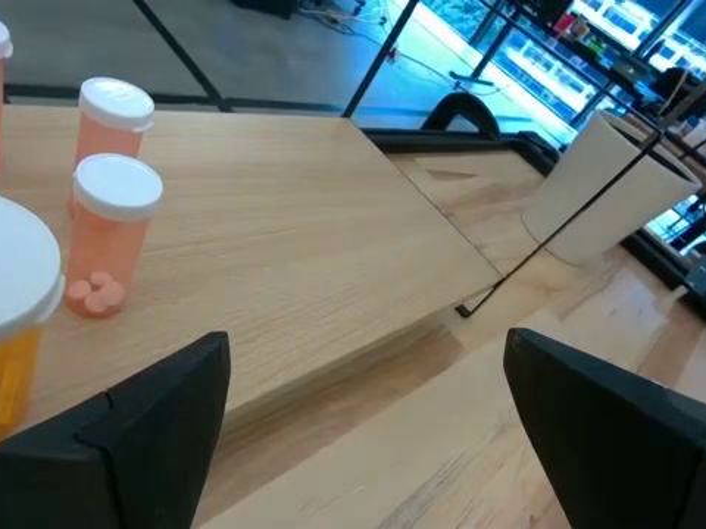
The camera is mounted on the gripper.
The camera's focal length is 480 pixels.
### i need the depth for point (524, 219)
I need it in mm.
About 605 mm

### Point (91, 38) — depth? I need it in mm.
About 2008 mm

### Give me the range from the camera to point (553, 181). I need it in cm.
About 56.4 cm

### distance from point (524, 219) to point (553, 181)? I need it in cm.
About 6.1 cm

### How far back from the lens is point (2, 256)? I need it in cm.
About 9.7 cm

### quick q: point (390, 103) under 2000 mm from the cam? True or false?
False

